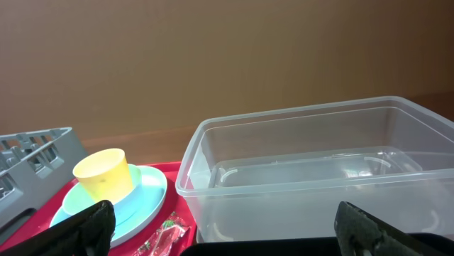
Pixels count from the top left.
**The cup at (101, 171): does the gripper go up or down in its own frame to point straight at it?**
Down

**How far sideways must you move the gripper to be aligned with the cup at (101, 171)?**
Left: 18.0 cm

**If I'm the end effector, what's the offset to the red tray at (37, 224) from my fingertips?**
Left: 31.6 cm, down: 23.5 cm, forward: 20.6 cm

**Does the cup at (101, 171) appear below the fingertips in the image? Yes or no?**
No

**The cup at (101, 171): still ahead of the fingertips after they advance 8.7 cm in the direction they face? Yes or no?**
Yes

